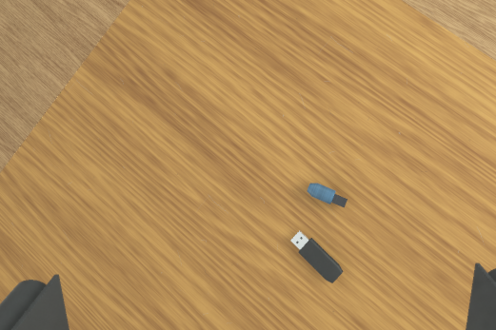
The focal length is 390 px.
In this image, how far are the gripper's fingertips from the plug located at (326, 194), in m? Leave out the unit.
0.270
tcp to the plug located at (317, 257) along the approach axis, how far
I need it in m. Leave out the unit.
0.232
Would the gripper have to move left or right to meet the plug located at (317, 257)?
right
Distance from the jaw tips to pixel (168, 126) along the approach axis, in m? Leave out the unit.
0.312
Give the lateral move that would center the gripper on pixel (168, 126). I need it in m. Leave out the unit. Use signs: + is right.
-0.098
